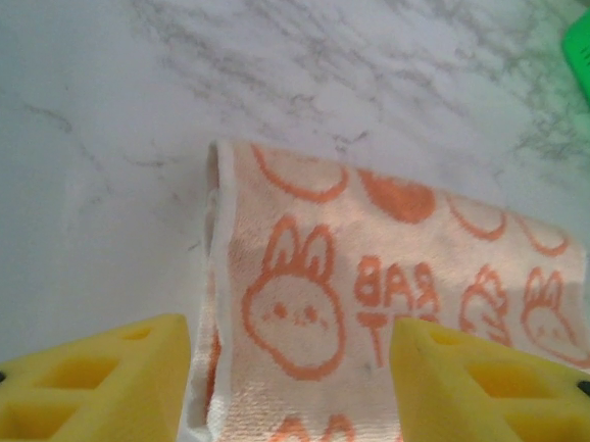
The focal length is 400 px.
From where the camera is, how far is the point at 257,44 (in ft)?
0.719

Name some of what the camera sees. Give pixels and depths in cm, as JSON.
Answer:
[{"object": "peach bunny towel", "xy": [391, 307], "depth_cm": 19.0}]

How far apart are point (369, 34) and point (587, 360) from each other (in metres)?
0.249

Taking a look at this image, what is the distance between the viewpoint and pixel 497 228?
0.235m

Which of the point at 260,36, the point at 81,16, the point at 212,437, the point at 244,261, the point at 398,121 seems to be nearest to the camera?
the point at 212,437

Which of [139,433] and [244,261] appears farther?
[244,261]

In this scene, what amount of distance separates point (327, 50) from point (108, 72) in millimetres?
132

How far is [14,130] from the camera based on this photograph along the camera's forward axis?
14.7cm

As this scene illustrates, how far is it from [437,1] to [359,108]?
0.164 meters

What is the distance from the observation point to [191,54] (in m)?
0.196

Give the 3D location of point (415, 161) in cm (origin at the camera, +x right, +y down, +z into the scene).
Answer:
(7.7, -3.8, 25.5)

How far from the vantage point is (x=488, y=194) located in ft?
0.927

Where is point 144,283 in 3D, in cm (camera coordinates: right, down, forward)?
(-5.9, 2.4, 15.4)

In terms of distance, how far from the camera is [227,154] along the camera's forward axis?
162mm

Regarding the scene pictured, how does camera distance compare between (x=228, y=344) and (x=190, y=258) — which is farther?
(x=190, y=258)

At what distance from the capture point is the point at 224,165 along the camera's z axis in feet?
0.520

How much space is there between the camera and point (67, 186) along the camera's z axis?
0.151 metres

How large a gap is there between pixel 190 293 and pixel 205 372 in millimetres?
36
